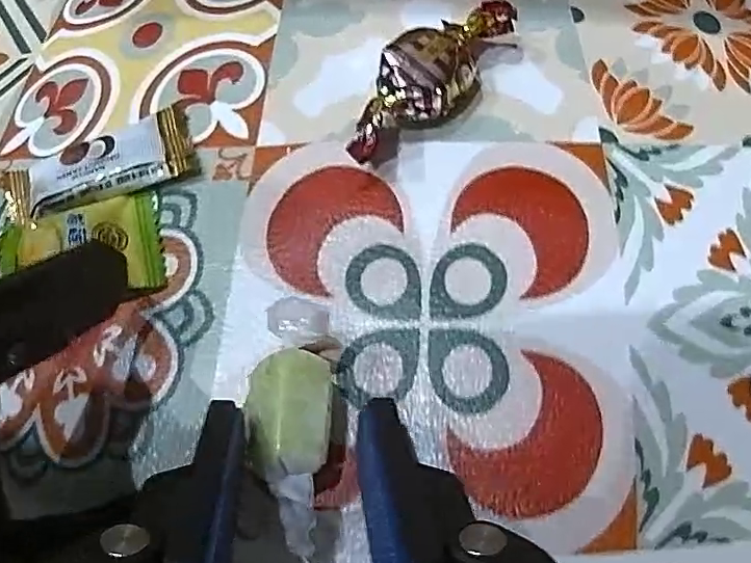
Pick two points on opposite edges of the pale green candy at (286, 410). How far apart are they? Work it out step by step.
True span ≈ 2.4 cm
Endpoints: (284, 475), (289, 348)
Span in pixels = √((289 − 284)² + (475 − 348)²) = 127 px
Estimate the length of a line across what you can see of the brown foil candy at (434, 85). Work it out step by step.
True span ≈ 2.4 cm
Endpoints: (403, 32), (451, 114)
Span in pixels = √((451 − 403)² + (114 − 32)²) = 95 px
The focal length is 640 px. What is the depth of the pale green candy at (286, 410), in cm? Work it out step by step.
Distance = focal length × true span / span in pixels = 640 × 2.4 / 127 = 12.1 cm
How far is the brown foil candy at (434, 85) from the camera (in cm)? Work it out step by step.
Distance = focal length × true span / span in pixels = 640 × 2.4 / 95 = 16.2 cm
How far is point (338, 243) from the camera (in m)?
0.151
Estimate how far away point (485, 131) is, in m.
0.158
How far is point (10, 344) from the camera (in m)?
0.106
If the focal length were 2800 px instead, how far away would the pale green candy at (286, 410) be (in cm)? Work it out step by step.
Distance = focal length × true span / span in pixels = 2800 × 2.4 / 127 = 52.9 cm
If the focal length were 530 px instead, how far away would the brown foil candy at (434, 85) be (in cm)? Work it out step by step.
Distance = focal length × true span / span in pixels = 530 × 2.4 / 95 = 13.4 cm
